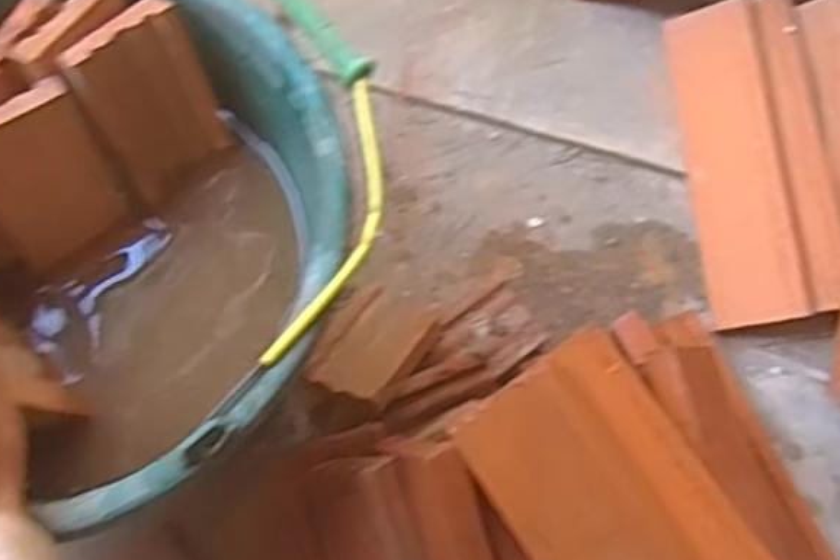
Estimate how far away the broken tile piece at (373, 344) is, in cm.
61.1
